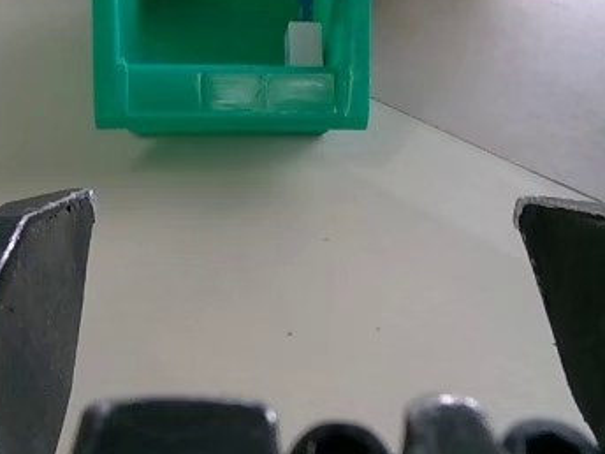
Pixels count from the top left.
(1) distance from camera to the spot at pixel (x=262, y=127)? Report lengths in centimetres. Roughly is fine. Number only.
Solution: 31
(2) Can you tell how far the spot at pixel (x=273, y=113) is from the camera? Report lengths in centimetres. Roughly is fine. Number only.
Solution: 30
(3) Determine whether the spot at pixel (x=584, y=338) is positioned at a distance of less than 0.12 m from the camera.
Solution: Yes.
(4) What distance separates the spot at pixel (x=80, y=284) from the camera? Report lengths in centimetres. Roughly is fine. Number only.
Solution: 10
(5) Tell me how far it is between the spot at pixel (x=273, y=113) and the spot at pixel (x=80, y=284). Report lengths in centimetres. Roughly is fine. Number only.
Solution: 21
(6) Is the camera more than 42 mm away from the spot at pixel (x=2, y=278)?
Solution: Yes.
